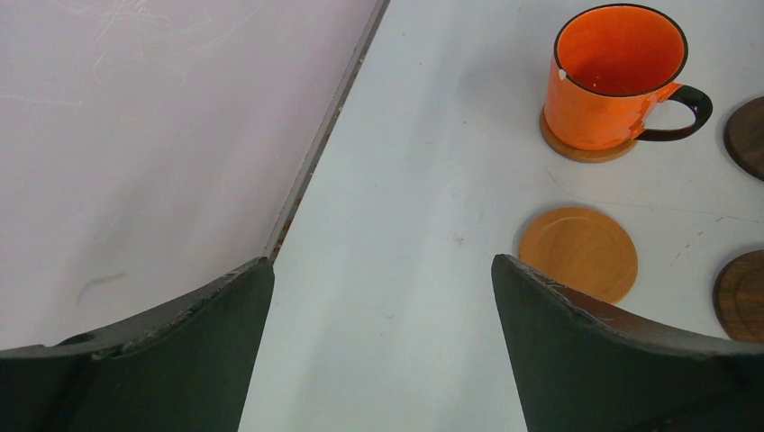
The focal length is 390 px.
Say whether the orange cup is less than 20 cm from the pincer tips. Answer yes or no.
no
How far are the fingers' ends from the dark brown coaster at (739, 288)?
approx 29.8 cm
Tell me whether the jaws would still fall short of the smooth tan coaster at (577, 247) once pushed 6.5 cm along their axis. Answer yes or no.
yes
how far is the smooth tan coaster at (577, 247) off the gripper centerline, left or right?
It's 16.2 cm right.
